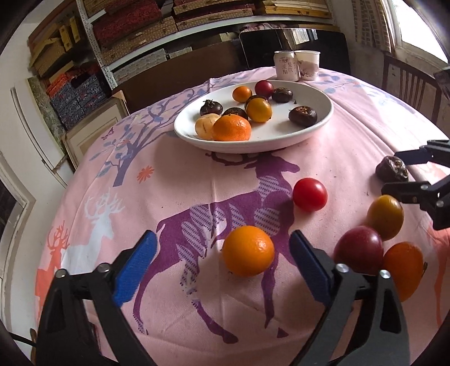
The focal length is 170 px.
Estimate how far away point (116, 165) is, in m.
0.299
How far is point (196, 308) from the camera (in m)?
0.108
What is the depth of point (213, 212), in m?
0.168
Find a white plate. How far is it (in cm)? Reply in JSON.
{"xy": [313, 98], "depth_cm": 24.4}
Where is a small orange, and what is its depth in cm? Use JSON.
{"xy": [230, 127], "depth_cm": 18.3}
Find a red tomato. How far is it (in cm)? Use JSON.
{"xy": [310, 194], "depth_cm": 12.7}
